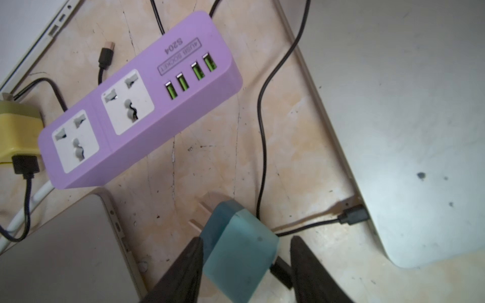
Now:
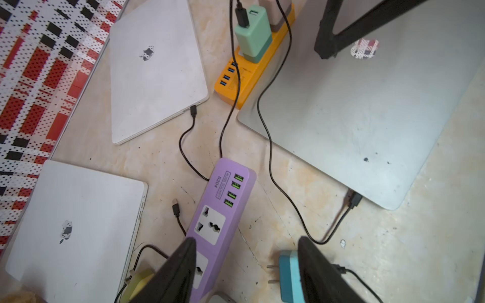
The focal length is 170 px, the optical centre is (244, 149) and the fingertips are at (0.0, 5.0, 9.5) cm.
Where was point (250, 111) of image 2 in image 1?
out of view
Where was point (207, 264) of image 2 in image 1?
[95, 152]
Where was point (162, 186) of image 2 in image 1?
[104, 12]
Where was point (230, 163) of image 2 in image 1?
[209, 28]
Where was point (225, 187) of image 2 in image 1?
[179, 62]
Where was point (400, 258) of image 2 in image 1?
out of view
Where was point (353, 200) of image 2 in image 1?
[351, 214]
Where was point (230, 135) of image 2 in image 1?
[242, 1]
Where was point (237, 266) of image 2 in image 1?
[146, 183]
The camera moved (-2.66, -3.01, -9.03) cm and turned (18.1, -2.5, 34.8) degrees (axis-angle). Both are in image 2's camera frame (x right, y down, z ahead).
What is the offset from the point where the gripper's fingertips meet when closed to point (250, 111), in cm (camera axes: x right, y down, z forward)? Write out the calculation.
In image 1: out of view, so can't triangulate
Estimated depth ≈ 24.5 cm
Right of the camera ≈ 1.0 cm
Down from the camera ≈ -5.2 cm
From the fingertips = (right, down, depth) - fingertips = (1.0, -5.2, 24.5) - (0.0, 5.0, 9.5) = (1.0, -10.2, 15.0) cm
Between the fingers? no
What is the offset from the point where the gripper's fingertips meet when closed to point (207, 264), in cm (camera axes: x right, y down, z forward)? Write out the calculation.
In image 1: (95, 152)
Lens distortion: small
With the camera's turn undone = (95, 152) rotated by (-18.1, 2.5, -34.8) degrees = (135, 298)
Parallax in x = 135 - 207 = -72 px
Pixels from centre = 135 - 244 = -109 px
Depth = (focal length * move right - pixels from centre * move ahead) / parallax = (170 * (-2.66) - (-109) * (-9.03)) / (-72) = (-452.2 - 984.27) / (-72) = -1436.47 / (-72) = 20.0 cm
Right of the camera ≈ -4.4 cm
Down from the camera ≈ 12.7 cm
From the fingertips = (right, down, depth) - fingertips = (-4.4, 12.7, 20.0) - (0.0, 5.0, 9.5) = (-4.4, 7.7, 10.5) cm
Between the fingers? no
